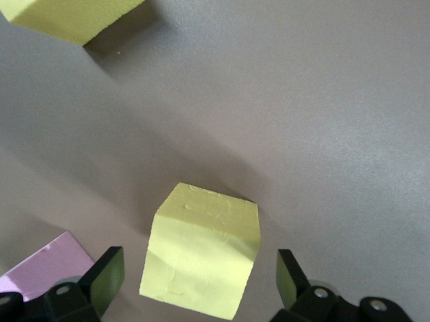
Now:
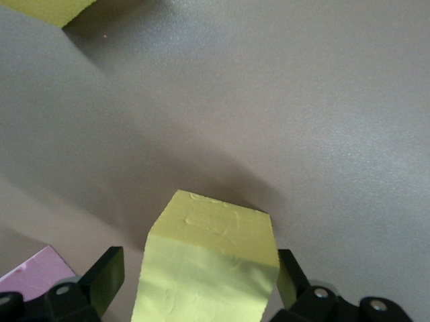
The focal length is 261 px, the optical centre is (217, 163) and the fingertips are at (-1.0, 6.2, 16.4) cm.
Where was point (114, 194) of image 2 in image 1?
[124, 185]
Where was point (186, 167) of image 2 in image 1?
[186, 163]
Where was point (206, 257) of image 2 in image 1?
[201, 233]
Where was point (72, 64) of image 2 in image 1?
[91, 75]
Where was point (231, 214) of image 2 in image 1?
[224, 202]
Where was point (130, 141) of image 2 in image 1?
[138, 141]
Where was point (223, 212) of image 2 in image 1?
[217, 201]
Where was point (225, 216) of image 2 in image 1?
[218, 204]
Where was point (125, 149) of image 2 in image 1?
[134, 148]
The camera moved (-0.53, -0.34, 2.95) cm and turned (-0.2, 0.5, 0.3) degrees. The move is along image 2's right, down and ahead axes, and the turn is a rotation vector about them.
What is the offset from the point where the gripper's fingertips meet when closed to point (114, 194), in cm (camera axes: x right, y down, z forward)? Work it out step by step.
Same point in image 1: (124, 185)
Lens distortion: small
Corrected for the turn = (124, 185) rotated by (0.2, -0.5, -0.3) degrees = (122, 185)
Disparity in y = 185 - 194 = -9 px, too small to triangulate
Depth: about 18.3 cm
Right of the camera = (x - centre x) * depth / focal length = (114 - 217) * 18.3 / 261 = -7.2 cm
Down from the camera = (y - centre y) * depth / focal length = (194 - 163) * 18.3 / 261 = 2.2 cm
Offset = (right, down, depth) - fingertips = (-7.2, 2.2, 18.3) - (-1.0, 6.2, 16.4) = (-6.2, -4.0, 1.9) cm
Between the fingers? no
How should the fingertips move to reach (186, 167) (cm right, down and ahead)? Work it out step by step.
Same point in image 1: (186, 163)
Lens distortion: small
Corrected for the turn = (186, 163) rotated by (0.2, -0.5, -0.3) degrees = (184, 162)
Disparity in y = 162 - 167 = -5 px, too small to triangulate
Depth: about 17.2 cm
Right of the camera = (x - centre x) * depth / focal length = (186 - 217) * 17.2 / 261 = -2.0 cm
Down from the camera = (y - centre y) * depth / focal length = (167 - 163) * 17.2 / 261 = 0.3 cm
Offset = (right, down, depth) - fingertips = (-2.0, 0.3, 17.2) - (-1.0, 6.2, 16.4) = (-1.0, -5.9, 0.8) cm
Between the fingers? no
